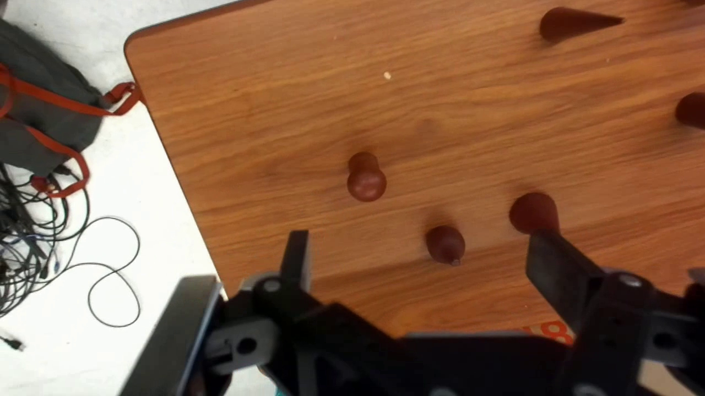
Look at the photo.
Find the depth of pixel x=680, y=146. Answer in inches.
~13.0 inches
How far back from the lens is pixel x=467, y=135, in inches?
~12.8 inches
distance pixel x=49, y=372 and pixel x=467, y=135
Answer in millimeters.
~1624 millimeters
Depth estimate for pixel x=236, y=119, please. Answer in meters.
~0.320 meters
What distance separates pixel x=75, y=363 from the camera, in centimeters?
~133.3 centimeters
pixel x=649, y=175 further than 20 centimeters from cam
yes
